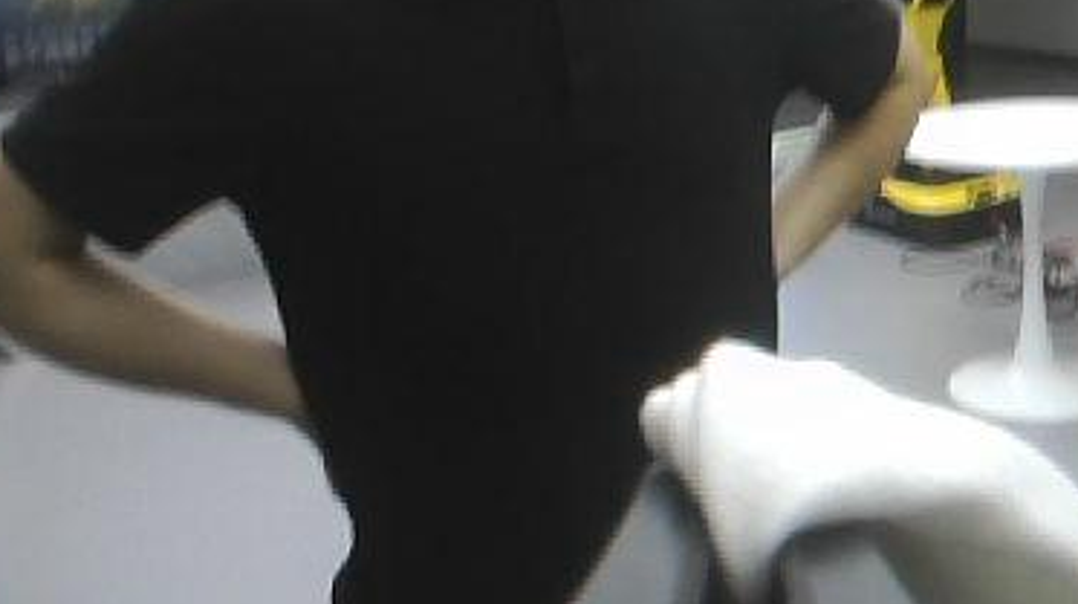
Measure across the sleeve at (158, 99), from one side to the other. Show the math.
True size: about 13.3 cm
Edge pixels: (101, 42), (246, 187)
Apparent size = sqrt((246 - 101)^2 + (187 - 42)^2) = 205 px
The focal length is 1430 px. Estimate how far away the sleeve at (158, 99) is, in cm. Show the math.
Distance from the camera = focal length * true size / apparent size = 1430 * 13.3 / 205 = 92.8 cm
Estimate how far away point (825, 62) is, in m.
1.09
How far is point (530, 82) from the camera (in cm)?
91.0
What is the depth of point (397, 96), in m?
0.89
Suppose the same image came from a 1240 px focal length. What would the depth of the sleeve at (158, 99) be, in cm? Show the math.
Distance from the camera = focal length * true size / apparent size = 1240 * 13.3 / 205 = 80.4 cm
